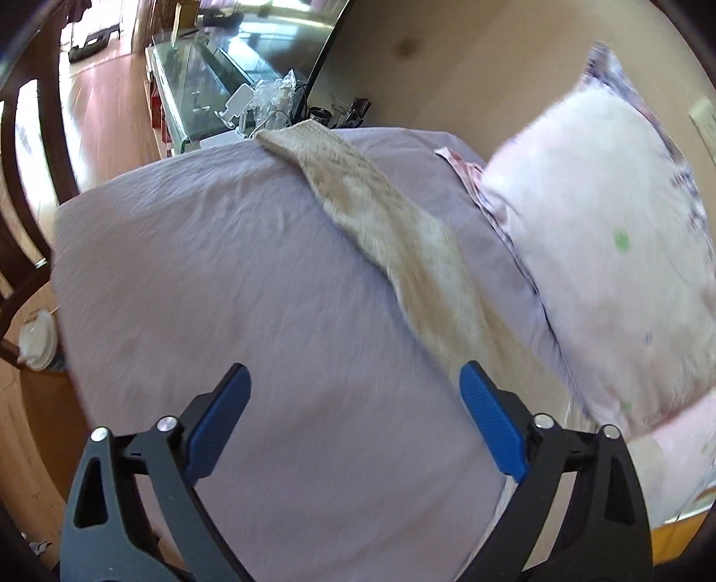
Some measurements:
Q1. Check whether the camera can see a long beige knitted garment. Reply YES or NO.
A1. YES.

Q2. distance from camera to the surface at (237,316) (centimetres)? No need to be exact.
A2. 16

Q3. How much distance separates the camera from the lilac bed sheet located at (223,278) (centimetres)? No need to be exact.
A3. 17

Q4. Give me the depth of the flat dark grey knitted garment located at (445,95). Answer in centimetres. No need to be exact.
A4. Can't see any flat dark grey knitted garment.

